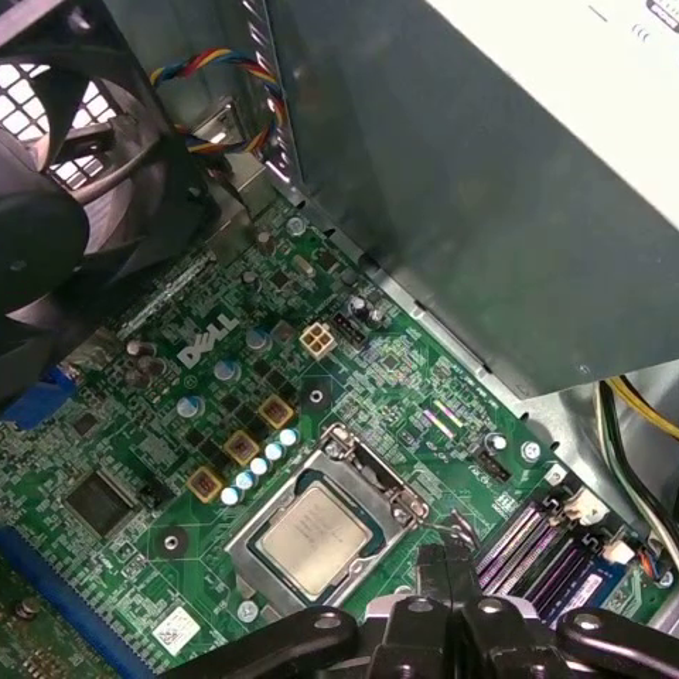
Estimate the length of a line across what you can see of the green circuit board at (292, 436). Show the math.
Physical size ≈ 15.8 cm
Endpoints: (104, 616), (414, 321)
Apparent size = √((414 - 104)² + (616 - 321)²) = 428 px
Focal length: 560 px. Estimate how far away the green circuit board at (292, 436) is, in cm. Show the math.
Distance = focal length × physical size / apparent size = 560 × 15.8 / 428 = 20.7 cm
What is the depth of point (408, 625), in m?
0.10
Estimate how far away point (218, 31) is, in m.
0.16
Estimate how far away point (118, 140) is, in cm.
15.4
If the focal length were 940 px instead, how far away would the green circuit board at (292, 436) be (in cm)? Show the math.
Distance = focal length × physical size / apparent size = 940 × 15.8 / 428 = 34.7 cm
